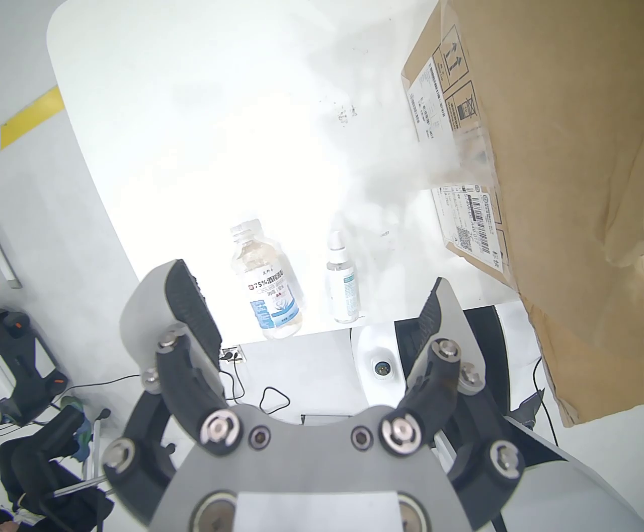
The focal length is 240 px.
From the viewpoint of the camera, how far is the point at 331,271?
34.4 cm

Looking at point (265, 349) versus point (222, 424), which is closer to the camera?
point (222, 424)

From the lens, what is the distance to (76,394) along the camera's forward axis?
4.695 feet

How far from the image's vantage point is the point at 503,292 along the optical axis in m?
0.36

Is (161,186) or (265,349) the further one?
(265,349)

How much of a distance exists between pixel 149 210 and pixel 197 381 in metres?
0.40

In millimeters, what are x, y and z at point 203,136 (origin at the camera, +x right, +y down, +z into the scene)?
(-155, -185, 331)

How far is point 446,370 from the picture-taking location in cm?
7.5

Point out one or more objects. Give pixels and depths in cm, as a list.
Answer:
- table (200,126): 32.7 cm

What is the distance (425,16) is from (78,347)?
2.01 meters

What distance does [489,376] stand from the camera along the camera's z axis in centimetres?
73.4

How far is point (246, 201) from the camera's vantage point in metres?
0.36

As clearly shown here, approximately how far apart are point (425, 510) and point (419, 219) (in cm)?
34.2

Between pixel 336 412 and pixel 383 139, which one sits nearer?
pixel 383 139

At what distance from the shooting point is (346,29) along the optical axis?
0.27m

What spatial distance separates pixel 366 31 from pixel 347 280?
31.1cm

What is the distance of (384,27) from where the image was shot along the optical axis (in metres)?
0.27

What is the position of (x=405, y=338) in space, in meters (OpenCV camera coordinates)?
(0.301, 0.227, 0.776)
